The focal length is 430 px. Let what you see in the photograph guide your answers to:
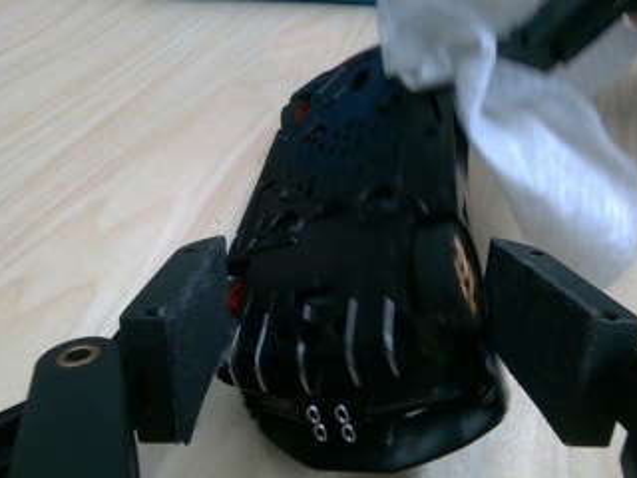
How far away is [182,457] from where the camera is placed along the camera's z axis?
114 millimetres

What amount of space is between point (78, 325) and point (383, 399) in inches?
4.04

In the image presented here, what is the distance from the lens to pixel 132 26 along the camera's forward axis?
0.239m

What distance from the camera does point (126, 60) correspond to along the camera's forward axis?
8.62 inches

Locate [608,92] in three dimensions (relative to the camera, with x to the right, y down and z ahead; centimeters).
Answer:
(15.9, -8.0, 23.5)

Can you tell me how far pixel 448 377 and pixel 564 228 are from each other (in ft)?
0.222

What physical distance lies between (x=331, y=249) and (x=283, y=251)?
0.013 metres

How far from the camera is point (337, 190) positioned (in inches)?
3.99

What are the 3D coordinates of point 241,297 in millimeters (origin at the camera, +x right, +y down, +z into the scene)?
(-17, 13, 97)

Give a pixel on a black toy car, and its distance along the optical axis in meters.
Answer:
[365, 289], 0.082 meters

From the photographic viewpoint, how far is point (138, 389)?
66mm

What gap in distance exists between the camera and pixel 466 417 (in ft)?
0.269

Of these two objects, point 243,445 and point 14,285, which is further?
point 14,285

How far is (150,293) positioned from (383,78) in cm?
9.2

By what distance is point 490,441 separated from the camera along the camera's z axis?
0.122 meters

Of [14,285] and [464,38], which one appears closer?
[464,38]

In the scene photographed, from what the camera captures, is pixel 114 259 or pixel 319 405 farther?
pixel 114 259

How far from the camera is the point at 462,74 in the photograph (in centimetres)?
11.6
